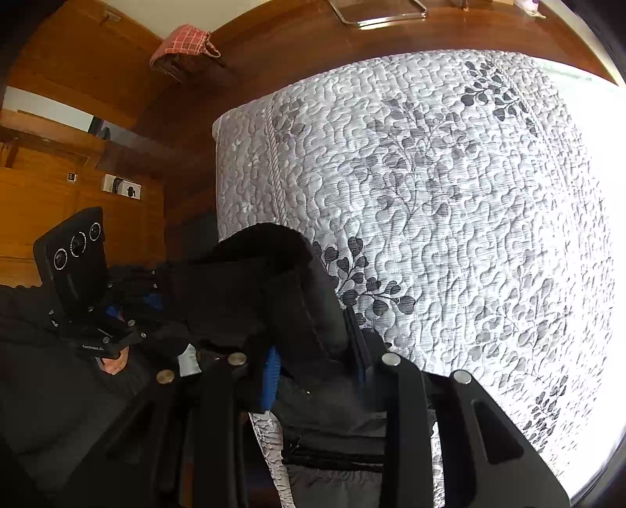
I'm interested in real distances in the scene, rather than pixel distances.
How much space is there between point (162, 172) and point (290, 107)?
1.341 meters

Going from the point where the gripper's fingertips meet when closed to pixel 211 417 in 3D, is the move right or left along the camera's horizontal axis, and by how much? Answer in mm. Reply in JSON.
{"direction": "left", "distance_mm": 30}

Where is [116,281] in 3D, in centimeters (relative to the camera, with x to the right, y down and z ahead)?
(-21.2, 2.7, 19.1)

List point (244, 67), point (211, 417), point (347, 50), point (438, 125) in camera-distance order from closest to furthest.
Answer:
point (211, 417)
point (438, 125)
point (347, 50)
point (244, 67)

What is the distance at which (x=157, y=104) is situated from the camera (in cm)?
147.6

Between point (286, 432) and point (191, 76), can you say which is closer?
point (286, 432)

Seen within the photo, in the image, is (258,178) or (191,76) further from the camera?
(191,76)

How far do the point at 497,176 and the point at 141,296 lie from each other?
1.550 feet

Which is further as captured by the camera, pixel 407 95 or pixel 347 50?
pixel 347 50

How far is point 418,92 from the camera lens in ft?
0.989

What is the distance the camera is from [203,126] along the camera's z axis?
119.4 cm

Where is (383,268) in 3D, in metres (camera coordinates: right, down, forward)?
(0.092, 0.016, 0.310)

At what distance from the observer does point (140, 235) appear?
3.289ft

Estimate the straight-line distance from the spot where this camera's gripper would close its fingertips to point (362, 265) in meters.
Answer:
0.202

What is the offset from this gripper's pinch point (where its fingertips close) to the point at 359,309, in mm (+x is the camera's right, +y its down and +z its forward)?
(60, 36, 187)

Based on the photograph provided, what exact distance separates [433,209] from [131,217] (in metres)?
1.327

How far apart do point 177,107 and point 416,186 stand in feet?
6.154

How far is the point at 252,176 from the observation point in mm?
396

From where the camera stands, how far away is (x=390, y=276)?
307 mm

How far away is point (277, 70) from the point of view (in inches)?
41.21

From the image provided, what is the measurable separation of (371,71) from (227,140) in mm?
312

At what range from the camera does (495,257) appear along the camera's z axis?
261 mm

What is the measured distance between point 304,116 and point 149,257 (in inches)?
42.07

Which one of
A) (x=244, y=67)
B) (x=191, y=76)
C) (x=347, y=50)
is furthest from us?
(x=191, y=76)

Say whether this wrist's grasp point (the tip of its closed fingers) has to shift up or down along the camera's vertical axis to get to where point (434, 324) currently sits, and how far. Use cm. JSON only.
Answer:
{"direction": "down", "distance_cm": 5.6}

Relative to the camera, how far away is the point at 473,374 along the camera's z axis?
0.260 metres

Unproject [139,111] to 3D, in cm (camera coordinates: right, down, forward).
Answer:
(-172.1, -141.9, 155.9)
